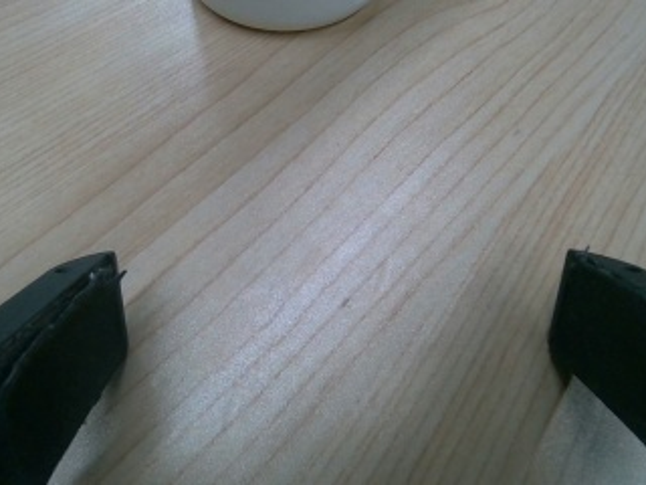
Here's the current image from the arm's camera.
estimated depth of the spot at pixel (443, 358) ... 0.099 m
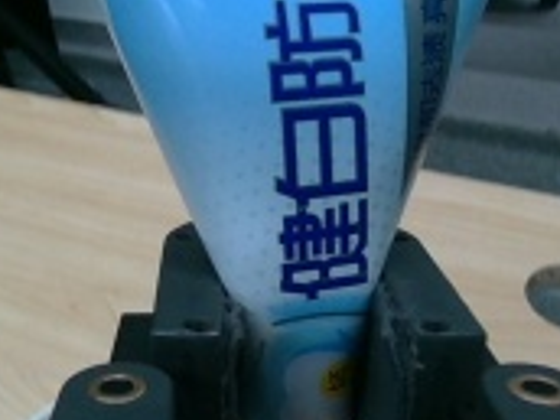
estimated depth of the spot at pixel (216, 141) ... 0.074 m
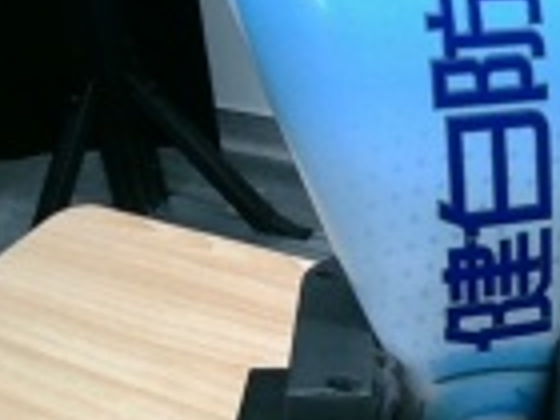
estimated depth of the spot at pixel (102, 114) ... 1.635 m
